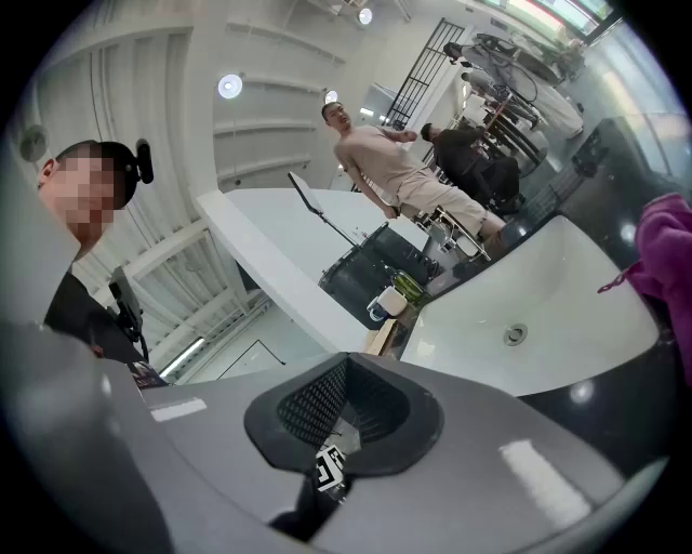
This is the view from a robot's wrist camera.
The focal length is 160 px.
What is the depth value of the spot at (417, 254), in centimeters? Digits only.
211.8
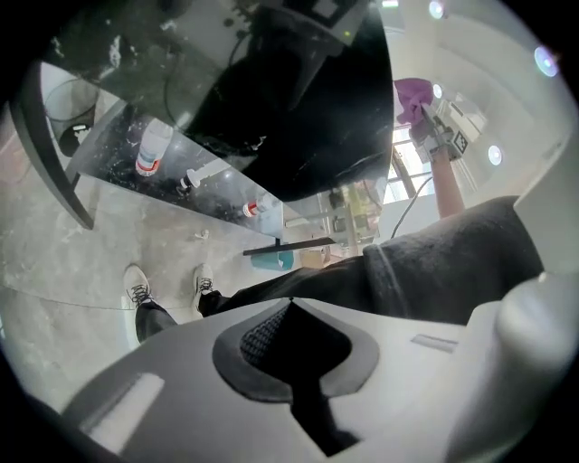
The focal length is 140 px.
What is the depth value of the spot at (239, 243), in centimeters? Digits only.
95.6
